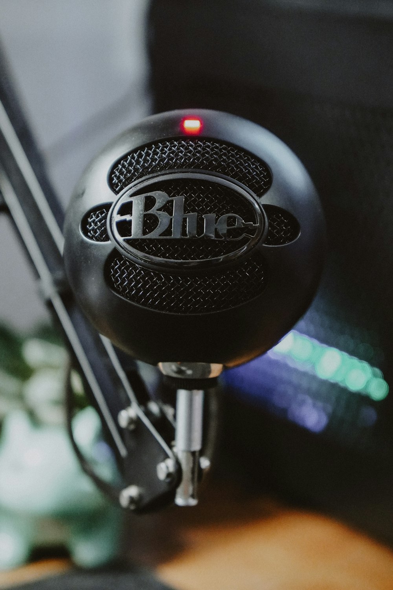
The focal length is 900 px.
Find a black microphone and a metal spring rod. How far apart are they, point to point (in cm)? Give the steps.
Black microphone: pixel (194, 251), depth: about 34.2 cm
Metal spring rod: pixel (188, 442), depth: about 39.3 cm
Offset in the image plane: about 8.1 cm
Depth offset = 39.3 - 34.2 = 5.1 cm
Distance = sqrt(offset in the image plane^2 + depth offset^2) = sqrt(8.1^2 + 5.1^2) = 9.6 cm
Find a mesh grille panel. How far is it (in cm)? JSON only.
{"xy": [192, 160], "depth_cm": 34.8}
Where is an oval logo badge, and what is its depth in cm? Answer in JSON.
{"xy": [186, 220], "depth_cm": 33.9}
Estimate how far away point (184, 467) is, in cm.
39.7
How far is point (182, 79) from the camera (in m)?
0.563
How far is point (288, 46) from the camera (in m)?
0.498
